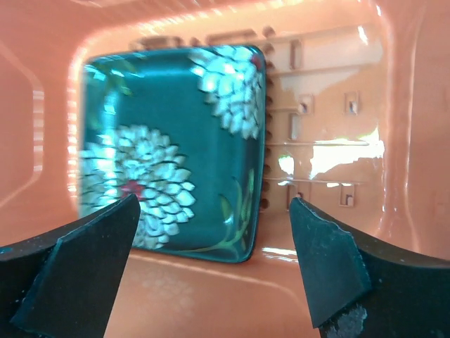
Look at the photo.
Find: distance between gripper tips and the plate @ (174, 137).
[A] 29.5 cm [B] 13.8 cm [C] 6.5 cm
Answer: [B]
